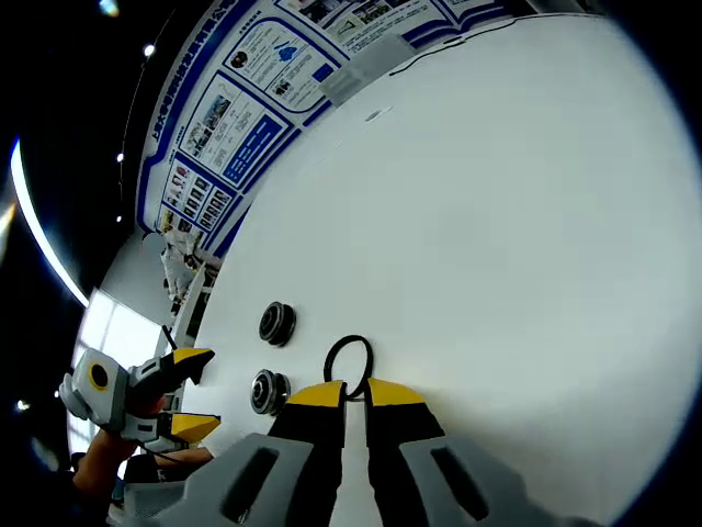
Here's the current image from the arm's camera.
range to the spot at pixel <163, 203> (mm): 2583
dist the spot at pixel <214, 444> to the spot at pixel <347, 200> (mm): 394
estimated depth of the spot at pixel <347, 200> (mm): 265
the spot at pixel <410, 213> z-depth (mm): 174
